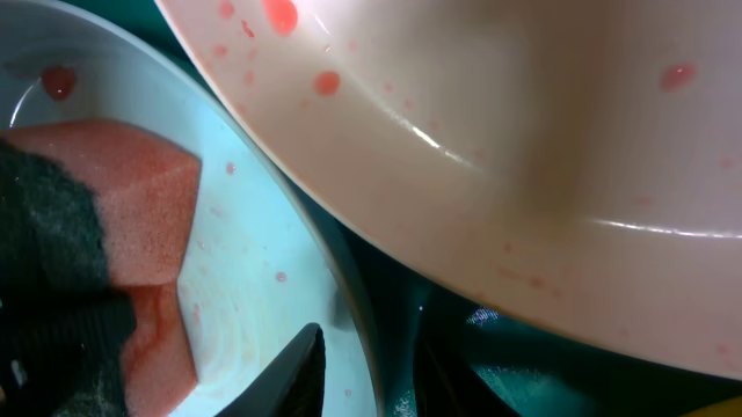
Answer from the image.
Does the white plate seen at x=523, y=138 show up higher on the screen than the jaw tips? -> yes
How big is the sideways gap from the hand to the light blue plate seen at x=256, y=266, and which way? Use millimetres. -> 31 mm left
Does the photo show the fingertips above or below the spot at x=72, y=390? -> above
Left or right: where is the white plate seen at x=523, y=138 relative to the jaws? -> right
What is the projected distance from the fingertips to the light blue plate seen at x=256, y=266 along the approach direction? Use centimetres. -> 1.6 cm
